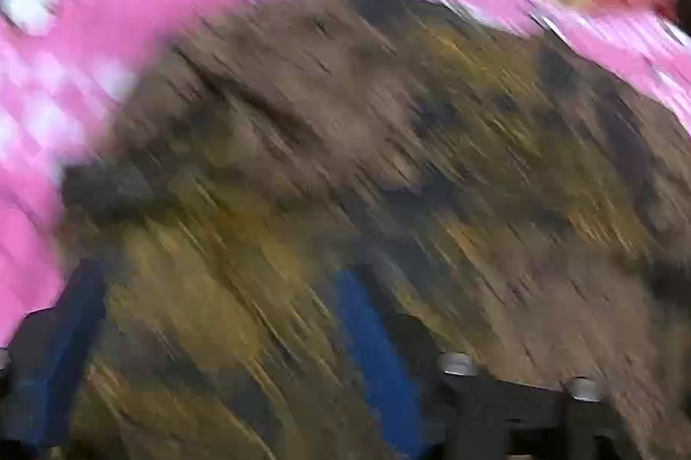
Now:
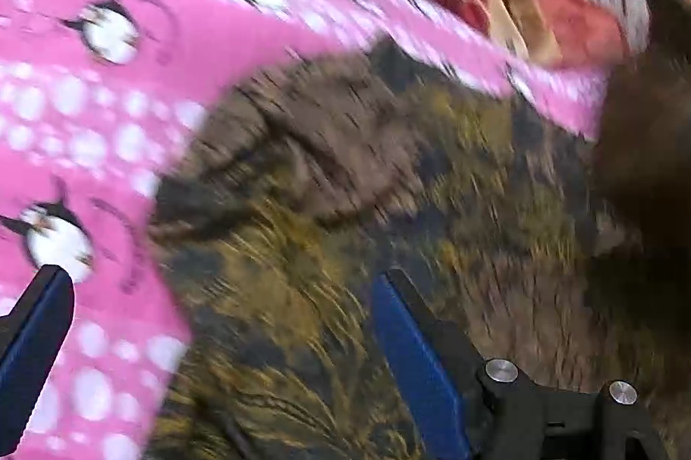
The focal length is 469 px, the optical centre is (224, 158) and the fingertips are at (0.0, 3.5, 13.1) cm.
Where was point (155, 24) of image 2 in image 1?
out of view
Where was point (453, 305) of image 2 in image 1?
[463, 301]
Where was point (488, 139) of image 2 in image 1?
[512, 87]
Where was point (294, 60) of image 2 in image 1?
[247, 4]
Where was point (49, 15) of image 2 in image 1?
out of view
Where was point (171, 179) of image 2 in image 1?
[88, 161]
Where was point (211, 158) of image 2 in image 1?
[134, 133]
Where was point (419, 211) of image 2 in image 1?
[417, 180]
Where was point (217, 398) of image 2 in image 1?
[103, 429]
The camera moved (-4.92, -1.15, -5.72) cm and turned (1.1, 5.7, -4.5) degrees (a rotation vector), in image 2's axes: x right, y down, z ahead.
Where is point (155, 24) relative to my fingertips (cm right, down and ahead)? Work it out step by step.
Same point in image 1: out of view, so can't triangulate
Depth ≈ 27.9 cm
Right of the camera ≈ -4.3 cm
Down from the camera ≈ -8.2 cm
Offset = (right, down, depth) - fingertips = (-4.3, -8.2, 27.9) - (0.0, 3.5, 13.1) = (-4.3, -11.7, 14.8) cm
Between the fingers? no
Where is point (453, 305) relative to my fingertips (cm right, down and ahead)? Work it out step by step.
Same point in image 1: (463, 301)
Lens distortion: too large to triangulate
Depth ≈ 21.8 cm
Right of the camera ≈ 12.1 cm
Down from the camera ≈ 7.8 cm
Offset = (right, down, depth) - fingertips = (12.1, 7.8, 21.8) - (0.0, 3.5, 13.1) = (12.1, 4.3, 8.7) cm
Between the fingers? no
